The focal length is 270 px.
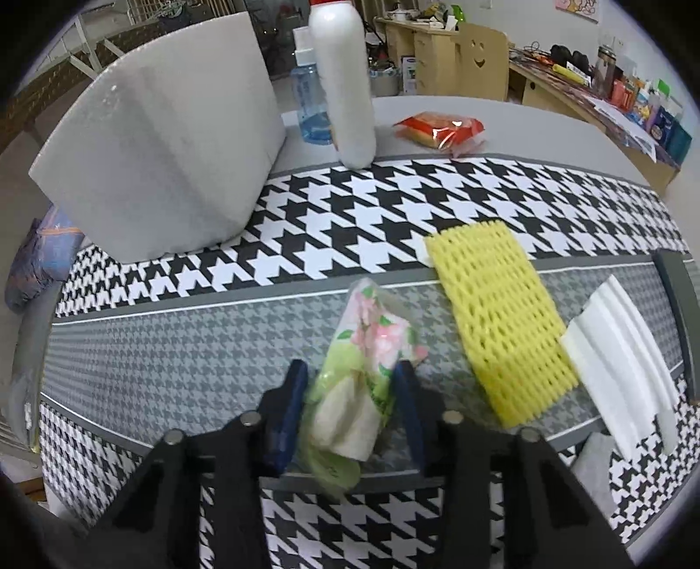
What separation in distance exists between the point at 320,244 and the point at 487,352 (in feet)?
0.40

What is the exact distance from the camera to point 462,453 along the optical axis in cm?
6.0

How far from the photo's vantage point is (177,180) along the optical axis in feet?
0.40

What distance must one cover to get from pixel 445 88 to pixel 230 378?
1.78 meters

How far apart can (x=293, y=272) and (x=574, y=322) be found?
18.4 cm

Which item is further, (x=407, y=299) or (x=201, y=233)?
(x=201, y=233)

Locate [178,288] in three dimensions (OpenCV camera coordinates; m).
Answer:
(-0.135, -0.008, 0.180)

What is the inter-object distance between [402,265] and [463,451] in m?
0.12

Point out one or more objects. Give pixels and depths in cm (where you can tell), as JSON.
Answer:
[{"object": "table", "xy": [174, 351], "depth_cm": 15.6}, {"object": "white foam sheet", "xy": [621, 362]}, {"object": "yellow foam net", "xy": [498, 319]}, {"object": "foam box", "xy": [166, 167], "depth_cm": 11.1}]

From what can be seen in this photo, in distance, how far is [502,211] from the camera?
17.3 centimetres

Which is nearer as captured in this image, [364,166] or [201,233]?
[201,233]

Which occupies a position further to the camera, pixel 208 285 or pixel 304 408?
pixel 208 285

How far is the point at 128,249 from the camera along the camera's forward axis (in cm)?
18.5

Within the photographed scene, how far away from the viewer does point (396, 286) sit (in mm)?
156

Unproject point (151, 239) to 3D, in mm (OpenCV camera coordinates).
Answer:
(-165, -49, 174)

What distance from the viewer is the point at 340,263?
0.17 metres

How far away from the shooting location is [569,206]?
0.17 metres

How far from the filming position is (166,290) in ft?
0.60
